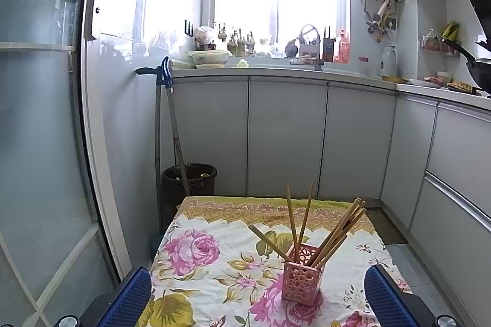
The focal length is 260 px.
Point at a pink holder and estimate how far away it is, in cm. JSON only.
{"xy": [300, 279], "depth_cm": 47.6}
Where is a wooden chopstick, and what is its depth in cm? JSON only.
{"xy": [286, 258], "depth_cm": 47.0}
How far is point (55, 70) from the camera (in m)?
0.307
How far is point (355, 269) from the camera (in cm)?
59.5
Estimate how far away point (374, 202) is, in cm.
152.5
